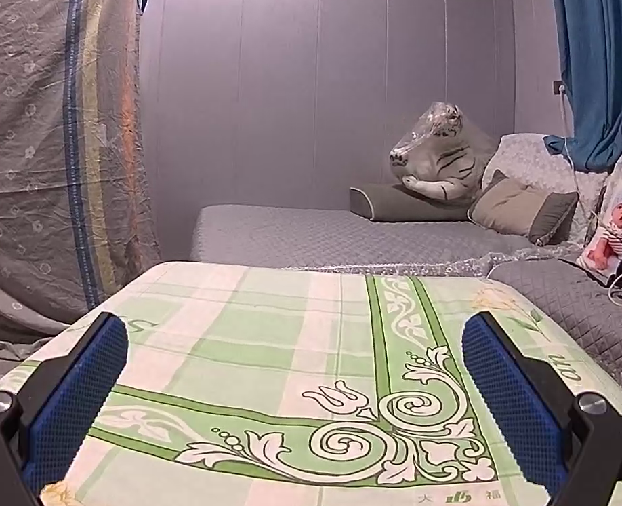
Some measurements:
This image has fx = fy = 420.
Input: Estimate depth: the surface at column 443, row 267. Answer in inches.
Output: The depth is 52.6in.
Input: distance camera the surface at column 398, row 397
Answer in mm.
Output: Around 424mm.
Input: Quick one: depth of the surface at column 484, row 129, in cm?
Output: Maybe 237.9cm.
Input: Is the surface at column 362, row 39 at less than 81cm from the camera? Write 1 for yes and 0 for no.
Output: 0
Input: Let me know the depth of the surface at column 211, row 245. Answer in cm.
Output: 138.1cm, roughly.
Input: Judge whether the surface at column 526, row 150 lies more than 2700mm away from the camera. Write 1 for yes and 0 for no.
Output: 0
